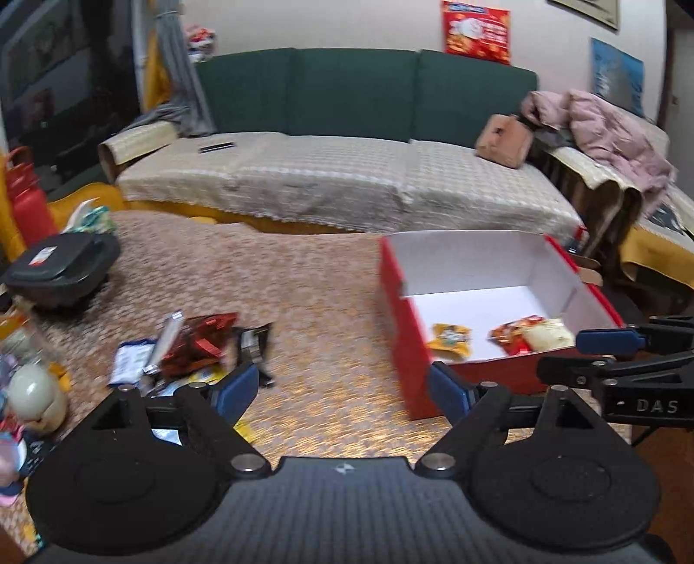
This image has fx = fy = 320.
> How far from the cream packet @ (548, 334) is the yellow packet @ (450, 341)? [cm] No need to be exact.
Around 13 cm, point to point.
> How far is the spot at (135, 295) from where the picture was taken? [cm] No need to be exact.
I'd say 48 cm.
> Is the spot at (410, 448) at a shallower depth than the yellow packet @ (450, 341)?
Yes.
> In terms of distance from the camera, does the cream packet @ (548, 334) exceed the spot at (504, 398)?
Yes.
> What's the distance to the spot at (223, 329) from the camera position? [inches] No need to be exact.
Somewhere near 16 in.
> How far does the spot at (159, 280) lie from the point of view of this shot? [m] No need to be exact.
0.51 m.
